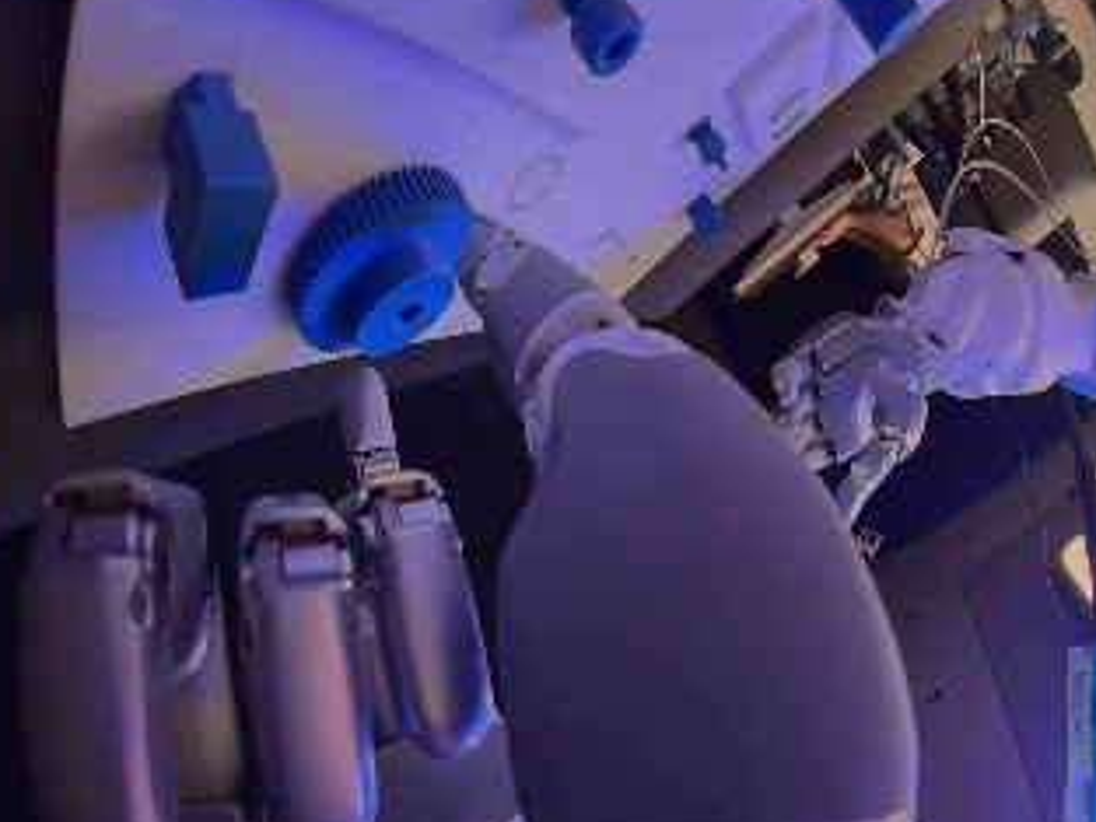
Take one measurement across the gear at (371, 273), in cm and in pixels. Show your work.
Real size: about 5.6 cm
Edges: (305, 340), (459, 186)
Apparent size = sqrt((459 - 305)^2 + (340 - 186)^2) = 218 px
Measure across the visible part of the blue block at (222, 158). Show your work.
Real size: about 3.1 cm
Edges: (222, 75), (222, 295)
Apparent size = 295 - 75 = 220 px
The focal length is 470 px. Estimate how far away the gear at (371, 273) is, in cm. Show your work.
Distance from the camera = focal length * real size / apparent size = 470 * 5.6 / 218 = 12.1 cm
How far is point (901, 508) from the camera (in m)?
2.754
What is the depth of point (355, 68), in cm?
8.2
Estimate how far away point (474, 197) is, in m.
0.150
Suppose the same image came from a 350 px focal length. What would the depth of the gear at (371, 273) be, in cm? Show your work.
Distance from the camera = focal length * real size / apparent size = 350 * 5.6 / 218 = 9.0 cm
